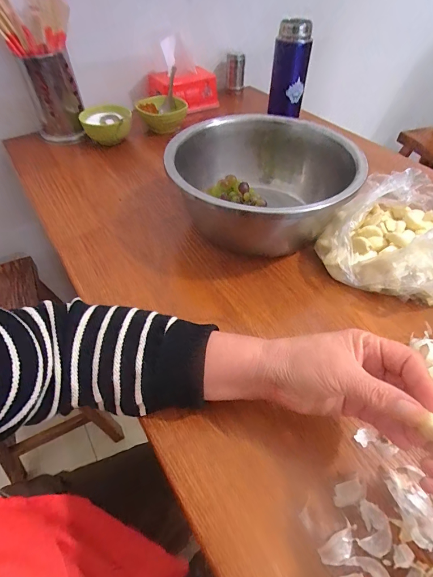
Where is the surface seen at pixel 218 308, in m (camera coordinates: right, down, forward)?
(0.003, 0.026, 0.419)

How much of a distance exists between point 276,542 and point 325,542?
3.8cm

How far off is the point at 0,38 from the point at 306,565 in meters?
0.847

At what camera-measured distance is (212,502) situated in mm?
278

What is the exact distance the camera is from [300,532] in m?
0.263

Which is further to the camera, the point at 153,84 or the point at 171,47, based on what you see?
the point at 153,84

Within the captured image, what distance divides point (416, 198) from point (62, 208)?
1.840 ft

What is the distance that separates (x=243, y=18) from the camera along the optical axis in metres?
0.981

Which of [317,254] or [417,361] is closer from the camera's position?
[417,361]

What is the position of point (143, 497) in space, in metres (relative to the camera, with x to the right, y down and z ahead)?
(-0.113, 0.326, 0.507)

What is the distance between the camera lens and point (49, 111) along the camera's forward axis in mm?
675

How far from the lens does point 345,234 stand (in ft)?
1.381

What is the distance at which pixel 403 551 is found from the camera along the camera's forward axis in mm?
253

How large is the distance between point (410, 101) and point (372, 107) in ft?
0.614

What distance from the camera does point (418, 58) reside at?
1.294 meters

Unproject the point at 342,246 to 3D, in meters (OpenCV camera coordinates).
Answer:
(0.163, -0.054, 0.421)

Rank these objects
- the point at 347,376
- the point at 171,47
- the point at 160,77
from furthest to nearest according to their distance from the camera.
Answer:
the point at 160,77
the point at 171,47
the point at 347,376

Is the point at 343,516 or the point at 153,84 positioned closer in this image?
the point at 343,516

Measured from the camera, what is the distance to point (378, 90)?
1.344 m

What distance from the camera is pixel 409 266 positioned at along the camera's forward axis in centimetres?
38.9

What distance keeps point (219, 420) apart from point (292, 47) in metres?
0.593

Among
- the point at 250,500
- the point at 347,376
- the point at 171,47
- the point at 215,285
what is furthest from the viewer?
the point at 171,47

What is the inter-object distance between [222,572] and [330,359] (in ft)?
0.595
